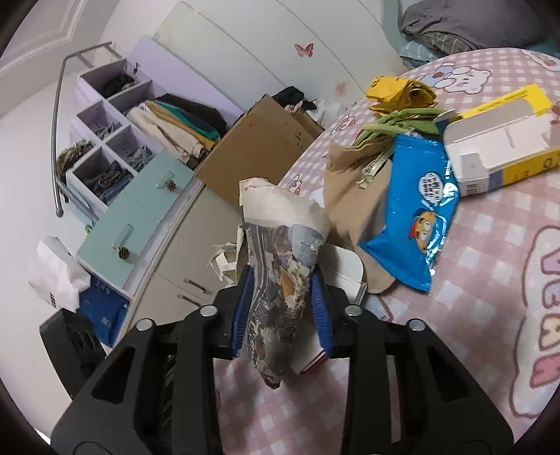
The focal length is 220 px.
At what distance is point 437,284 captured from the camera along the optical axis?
0.297ft

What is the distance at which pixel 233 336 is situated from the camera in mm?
67

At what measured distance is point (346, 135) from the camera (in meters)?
0.29

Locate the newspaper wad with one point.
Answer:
(280, 277)

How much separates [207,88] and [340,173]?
1.44m

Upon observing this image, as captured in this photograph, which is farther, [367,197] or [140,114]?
[140,114]

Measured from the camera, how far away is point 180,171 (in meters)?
1.03

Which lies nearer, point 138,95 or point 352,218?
point 352,218

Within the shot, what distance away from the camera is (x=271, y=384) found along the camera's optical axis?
98 millimetres

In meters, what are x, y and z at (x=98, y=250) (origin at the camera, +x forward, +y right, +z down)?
(0.592, -0.690, 0.132)

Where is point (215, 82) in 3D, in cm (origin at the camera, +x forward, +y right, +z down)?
(124.6, -45.1, -91.6)

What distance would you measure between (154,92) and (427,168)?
5.723ft

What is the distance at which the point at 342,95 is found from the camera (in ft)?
4.00

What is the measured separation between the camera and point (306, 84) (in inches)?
47.62

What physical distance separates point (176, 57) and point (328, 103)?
1.09m

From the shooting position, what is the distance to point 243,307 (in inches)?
3.33

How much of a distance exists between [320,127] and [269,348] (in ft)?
4.08

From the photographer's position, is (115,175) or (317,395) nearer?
(317,395)
